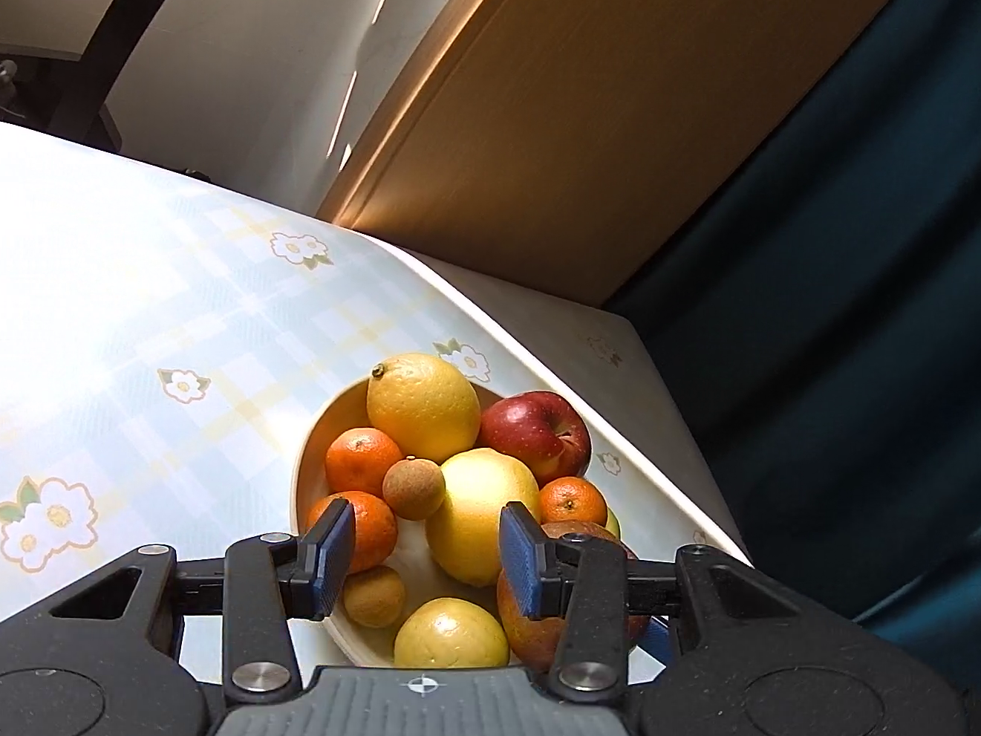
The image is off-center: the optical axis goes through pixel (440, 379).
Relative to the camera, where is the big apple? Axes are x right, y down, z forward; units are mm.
(36, 101, 195)
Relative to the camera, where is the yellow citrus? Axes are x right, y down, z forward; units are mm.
(-3, 10, 246)
